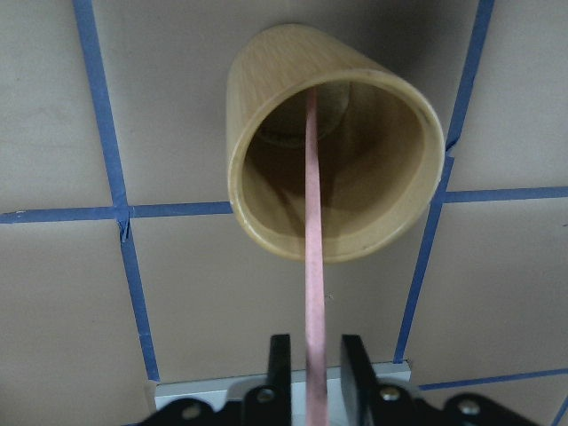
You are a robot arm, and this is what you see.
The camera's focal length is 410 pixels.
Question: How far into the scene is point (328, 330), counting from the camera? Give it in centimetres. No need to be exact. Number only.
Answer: 38

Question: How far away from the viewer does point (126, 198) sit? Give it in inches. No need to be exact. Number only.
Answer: 11

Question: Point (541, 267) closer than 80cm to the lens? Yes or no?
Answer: yes

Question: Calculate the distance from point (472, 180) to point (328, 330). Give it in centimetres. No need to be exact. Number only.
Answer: 18

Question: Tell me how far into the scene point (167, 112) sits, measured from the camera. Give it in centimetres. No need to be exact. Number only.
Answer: 26

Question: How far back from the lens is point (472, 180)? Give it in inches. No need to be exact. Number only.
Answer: 12

